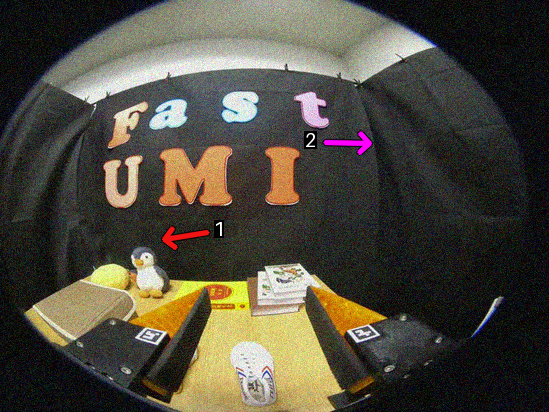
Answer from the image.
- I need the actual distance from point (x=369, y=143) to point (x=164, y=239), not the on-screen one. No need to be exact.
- around 1192 millimetres
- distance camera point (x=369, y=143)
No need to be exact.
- around 856 millimetres
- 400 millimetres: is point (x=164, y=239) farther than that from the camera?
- yes
